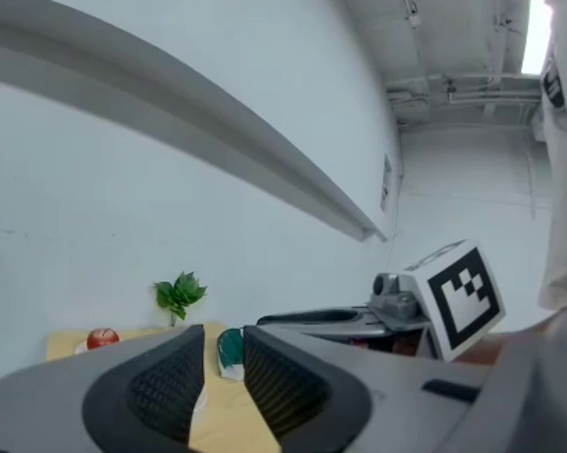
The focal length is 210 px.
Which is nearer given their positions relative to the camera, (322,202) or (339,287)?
(322,202)

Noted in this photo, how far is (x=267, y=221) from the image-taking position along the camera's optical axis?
970 mm

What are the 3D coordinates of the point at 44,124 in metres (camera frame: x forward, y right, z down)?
(0.257, -0.547, -0.254)

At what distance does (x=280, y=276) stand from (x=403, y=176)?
2679 millimetres

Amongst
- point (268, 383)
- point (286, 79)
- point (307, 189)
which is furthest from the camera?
point (307, 189)

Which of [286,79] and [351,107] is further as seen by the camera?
[351,107]

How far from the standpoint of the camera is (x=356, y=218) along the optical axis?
191.5cm

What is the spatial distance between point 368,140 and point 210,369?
1823mm

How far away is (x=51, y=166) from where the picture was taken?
0.952 ft

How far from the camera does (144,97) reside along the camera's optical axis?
0.46 m

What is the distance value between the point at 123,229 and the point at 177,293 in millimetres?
267

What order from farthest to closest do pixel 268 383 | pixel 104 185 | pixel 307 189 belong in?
pixel 307 189, pixel 104 185, pixel 268 383

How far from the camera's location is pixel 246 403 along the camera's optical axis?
41.1cm

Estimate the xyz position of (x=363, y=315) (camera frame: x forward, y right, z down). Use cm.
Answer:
(18.2, 7.3, 7.8)

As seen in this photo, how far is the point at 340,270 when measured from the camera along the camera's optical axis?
1854 millimetres

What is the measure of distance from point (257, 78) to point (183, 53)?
275 millimetres

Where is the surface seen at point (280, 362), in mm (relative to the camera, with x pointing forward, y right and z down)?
(82, 1, 58)

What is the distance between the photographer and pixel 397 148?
112.40 inches

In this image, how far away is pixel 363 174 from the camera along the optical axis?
1542 mm

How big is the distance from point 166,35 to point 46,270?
672 millimetres

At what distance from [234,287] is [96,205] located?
0.62m

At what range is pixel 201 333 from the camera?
0.10 metres
